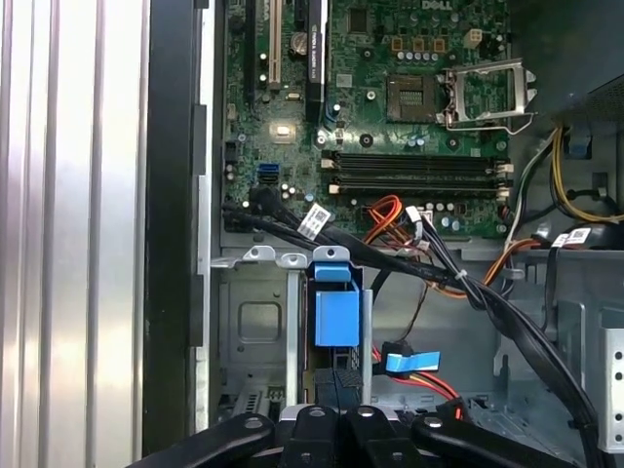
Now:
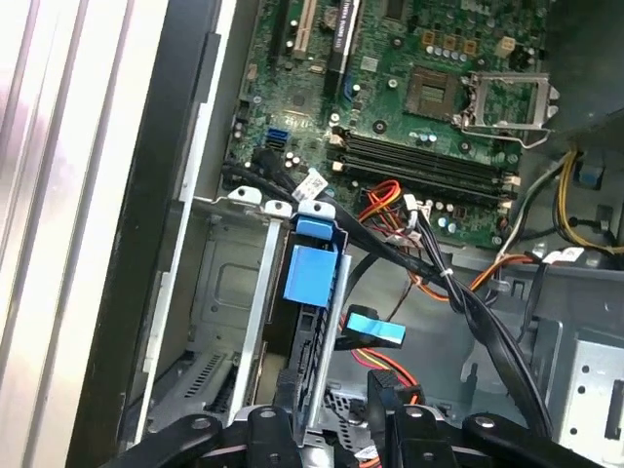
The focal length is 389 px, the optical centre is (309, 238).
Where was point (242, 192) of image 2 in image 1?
[255, 251]
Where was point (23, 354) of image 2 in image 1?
[63, 429]
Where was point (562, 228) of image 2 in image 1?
[561, 204]
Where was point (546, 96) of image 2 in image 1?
[523, 80]
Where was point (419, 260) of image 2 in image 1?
[432, 267]
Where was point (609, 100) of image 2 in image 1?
[587, 79]
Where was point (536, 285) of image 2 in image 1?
[551, 270]
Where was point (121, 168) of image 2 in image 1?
[122, 229]
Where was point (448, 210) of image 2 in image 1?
[448, 209]
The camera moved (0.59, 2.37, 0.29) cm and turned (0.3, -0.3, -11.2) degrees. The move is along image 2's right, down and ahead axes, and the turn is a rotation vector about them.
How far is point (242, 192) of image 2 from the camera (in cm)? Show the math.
Match in image 1: (255, 251)
Lens distortion: small
With the camera's turn undone = (255, 251) rotated by (-0.3, 0.3, 11.2) degrees = (255, 242)
Shift in y = 242 − 192 = 50 px
Pixels from centre = 242 − 238 = 4 px
Depth = (focal length × move down − pixels from centre × move ahead) ÷ shift = (389 × 2.37 − 4 × 0.29) ÷ 50 = (921.93 − 1.16) ÷ 50 = 920.77 ÷ 50 = 18.4 cm
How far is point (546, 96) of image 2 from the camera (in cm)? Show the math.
Match in image 1: (523, 80)
Lens distortion: small
With the camera's turn undone = (523, 80) rotated by (-0.3, 0.3, 11.2) degrees = (552, 127)
Shift in y = 127 − 96 = 31 px
Pixels from centre = 127 − 238 = -111 px
Depth = (focal length × move down − pixels from centre × move ahead) ÷ shift = (389 × 2.37 − (-111) × 0.29) ÷ 31 = (921.93 − (-32.19)) ÷ 31 = 954.12 ÷ 31 = 30.8 cm
